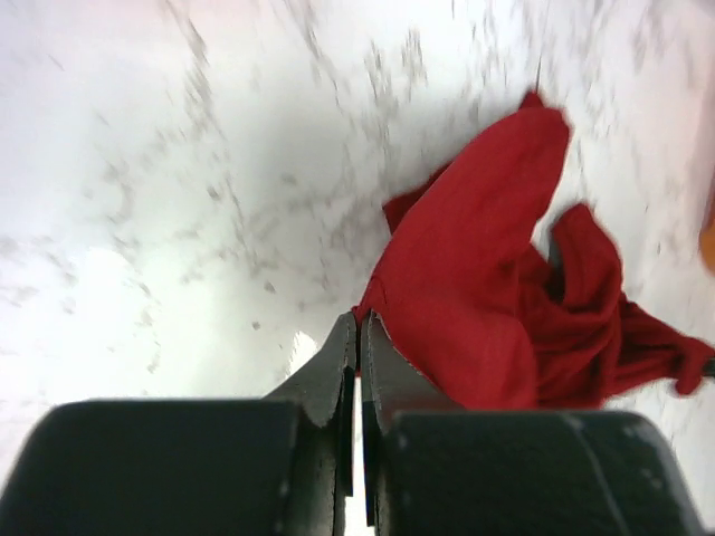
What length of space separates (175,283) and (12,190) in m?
0.121

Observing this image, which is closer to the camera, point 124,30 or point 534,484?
point 534,484

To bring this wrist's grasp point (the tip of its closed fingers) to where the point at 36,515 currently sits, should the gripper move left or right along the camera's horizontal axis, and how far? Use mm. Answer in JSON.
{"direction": "left", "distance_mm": 20}

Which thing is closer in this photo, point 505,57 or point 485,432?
point 485,432

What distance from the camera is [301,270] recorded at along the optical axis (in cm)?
37.3

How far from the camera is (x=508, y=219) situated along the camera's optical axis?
411 mm

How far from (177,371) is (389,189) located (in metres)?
0.237

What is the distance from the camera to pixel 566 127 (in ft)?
1.501

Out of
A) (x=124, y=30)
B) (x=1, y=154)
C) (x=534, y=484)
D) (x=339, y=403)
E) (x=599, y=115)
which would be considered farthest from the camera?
(x=599, y=115)

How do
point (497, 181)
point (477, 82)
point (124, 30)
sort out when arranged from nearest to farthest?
point (124, 30) → point (497, 181) → point (477, 82)

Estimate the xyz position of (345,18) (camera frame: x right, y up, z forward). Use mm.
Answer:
(-16, 224, 387)

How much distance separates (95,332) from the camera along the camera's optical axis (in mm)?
314

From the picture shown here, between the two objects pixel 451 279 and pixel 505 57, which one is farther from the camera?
pixel 505 57

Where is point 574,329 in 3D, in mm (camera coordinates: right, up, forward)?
(208, -60, 430)

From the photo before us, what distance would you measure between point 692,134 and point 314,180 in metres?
0.532

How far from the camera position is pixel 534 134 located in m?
0.424

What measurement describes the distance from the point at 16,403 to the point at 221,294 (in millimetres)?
153

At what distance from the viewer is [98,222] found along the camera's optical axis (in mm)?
314

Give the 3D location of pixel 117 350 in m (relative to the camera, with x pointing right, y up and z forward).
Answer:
(-0.181, -0.059, 0.320)

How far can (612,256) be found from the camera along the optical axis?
1.508 feet

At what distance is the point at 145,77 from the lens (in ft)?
1.068

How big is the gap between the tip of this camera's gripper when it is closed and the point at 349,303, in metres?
0.242

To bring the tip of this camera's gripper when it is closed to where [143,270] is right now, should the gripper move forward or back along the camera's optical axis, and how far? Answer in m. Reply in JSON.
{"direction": "forward", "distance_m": 0.177}

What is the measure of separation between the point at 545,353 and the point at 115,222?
395 millimetres

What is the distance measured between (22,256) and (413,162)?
319 millimetres

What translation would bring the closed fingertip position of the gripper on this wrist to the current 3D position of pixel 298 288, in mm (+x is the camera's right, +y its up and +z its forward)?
(-53, 3, 223)

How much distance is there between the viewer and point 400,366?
0.316 ft
